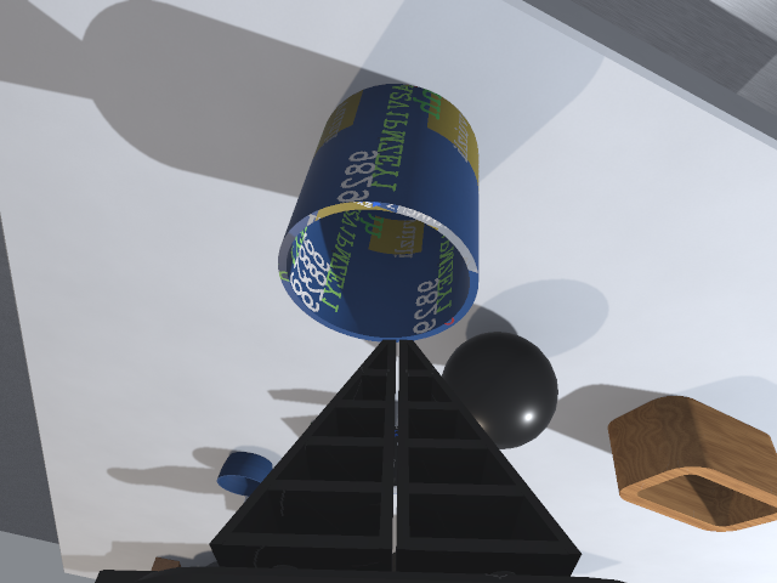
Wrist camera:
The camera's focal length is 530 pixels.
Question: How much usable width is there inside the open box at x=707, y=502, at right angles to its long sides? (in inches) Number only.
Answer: 1.5

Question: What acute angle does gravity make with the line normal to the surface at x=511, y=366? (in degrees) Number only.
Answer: 80

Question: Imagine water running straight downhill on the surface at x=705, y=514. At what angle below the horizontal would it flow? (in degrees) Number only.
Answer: 88

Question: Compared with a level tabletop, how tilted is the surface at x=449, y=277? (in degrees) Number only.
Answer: 90

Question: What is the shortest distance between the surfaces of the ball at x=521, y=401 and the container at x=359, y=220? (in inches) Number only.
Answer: 2.4

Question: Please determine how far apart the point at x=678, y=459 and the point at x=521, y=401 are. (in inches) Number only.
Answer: 4.1

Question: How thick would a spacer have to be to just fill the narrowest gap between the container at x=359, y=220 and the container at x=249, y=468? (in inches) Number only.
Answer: 10.3

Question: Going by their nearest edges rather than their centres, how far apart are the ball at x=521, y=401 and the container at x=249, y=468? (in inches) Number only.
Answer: 7.9

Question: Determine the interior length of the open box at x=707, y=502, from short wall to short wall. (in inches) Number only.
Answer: 2.8

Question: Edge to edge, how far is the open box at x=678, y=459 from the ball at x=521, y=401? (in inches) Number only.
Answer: 2.8

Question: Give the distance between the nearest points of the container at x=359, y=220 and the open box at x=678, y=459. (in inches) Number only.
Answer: 6.9

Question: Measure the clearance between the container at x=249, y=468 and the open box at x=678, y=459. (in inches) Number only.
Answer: 9.7

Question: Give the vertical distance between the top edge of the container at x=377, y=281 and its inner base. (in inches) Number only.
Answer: 2.4

